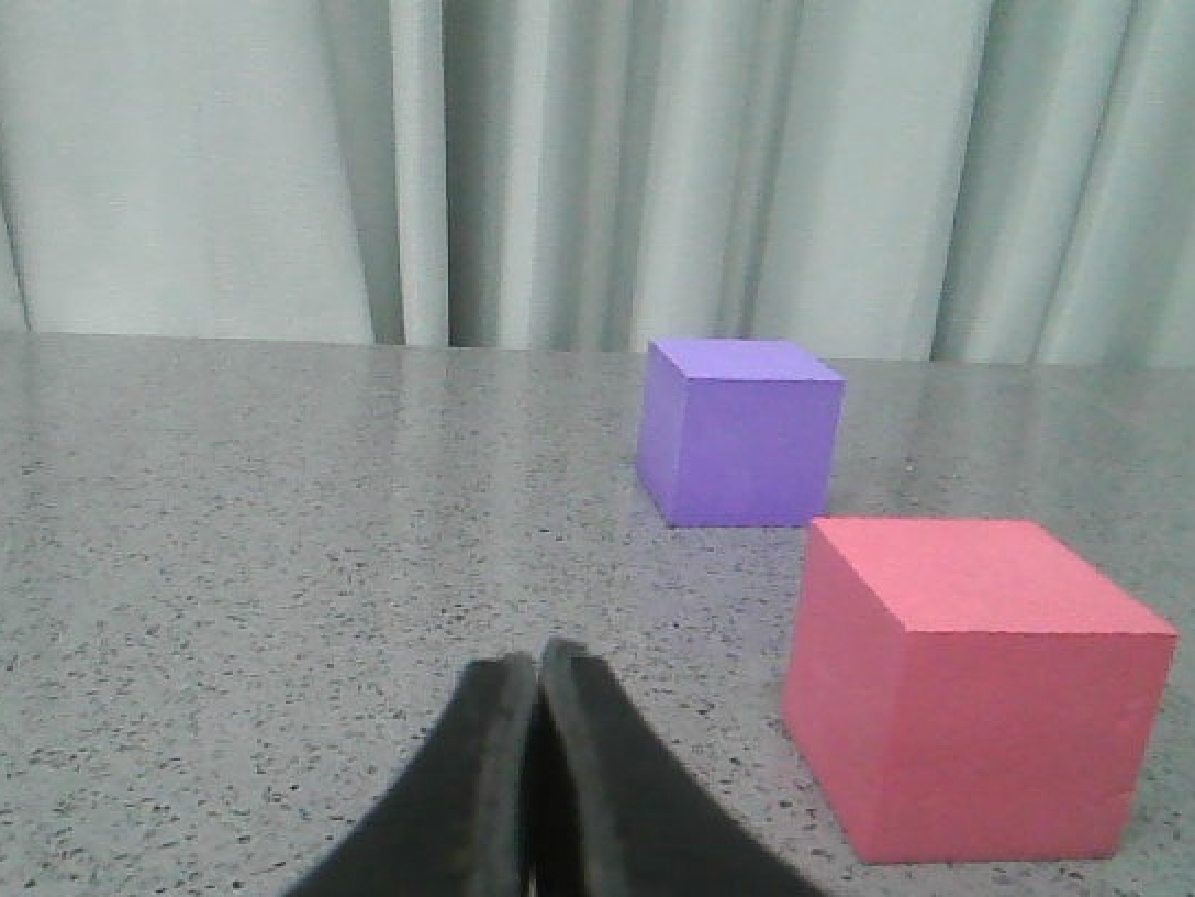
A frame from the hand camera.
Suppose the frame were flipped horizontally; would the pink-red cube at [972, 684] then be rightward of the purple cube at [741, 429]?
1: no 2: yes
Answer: 1
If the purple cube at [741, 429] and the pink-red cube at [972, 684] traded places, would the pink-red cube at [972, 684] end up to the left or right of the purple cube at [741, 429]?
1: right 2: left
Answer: 2
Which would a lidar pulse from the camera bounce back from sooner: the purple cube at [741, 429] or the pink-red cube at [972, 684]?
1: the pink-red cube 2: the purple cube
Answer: 1
